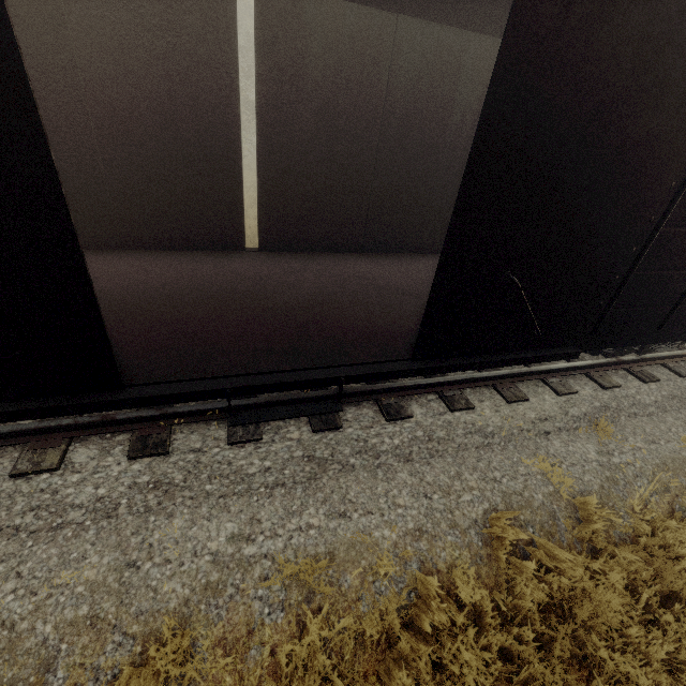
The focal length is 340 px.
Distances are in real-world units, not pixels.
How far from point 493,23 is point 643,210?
358 cm

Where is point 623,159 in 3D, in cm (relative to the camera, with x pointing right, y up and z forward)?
(252, 165, 308)

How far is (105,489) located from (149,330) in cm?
167

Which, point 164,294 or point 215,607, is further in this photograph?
point 164,294

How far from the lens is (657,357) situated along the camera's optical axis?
6.74 metres

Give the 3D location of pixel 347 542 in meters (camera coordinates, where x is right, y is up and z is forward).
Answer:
(0.05, -2.04, 3.49)

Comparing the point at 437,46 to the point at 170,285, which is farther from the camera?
the point at 437,46

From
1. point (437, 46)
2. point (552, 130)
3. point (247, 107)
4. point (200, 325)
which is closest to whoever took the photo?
point (552, 130)

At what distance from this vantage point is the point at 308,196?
572 centimetres

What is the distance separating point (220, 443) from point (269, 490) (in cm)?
83

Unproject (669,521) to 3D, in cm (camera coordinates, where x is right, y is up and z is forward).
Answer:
(395, -216, 415)

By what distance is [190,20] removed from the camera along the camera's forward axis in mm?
4172

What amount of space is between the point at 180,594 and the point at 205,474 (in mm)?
1093

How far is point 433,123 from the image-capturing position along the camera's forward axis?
5617 mm

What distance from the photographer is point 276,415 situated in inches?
130

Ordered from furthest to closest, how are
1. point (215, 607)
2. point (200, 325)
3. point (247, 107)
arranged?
point (247, 107) → point (200, 325) → point (215, 607)

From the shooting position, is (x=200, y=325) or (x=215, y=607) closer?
(x=215, y=607)

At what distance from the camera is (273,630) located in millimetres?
2996

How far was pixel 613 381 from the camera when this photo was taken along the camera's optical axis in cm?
613

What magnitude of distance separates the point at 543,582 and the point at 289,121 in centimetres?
662

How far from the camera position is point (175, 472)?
3742mm

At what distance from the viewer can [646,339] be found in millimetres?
4980

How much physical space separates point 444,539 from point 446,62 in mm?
6545
